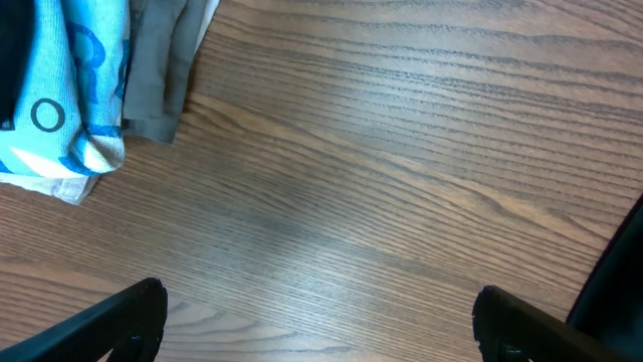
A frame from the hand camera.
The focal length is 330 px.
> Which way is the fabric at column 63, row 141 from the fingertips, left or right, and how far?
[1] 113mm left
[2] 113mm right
[1]
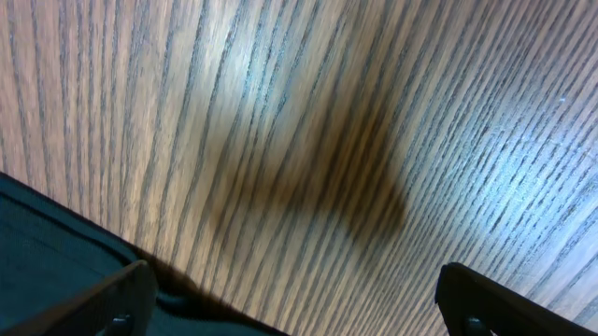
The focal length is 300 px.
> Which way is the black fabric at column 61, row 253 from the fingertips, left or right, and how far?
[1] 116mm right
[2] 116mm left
[2]
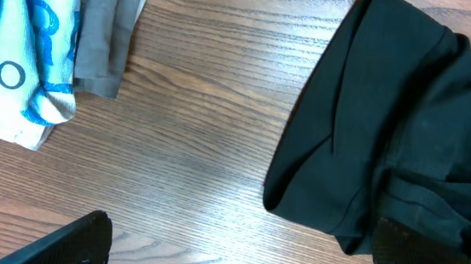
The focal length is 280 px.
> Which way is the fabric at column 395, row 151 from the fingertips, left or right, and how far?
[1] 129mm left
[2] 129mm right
[2]
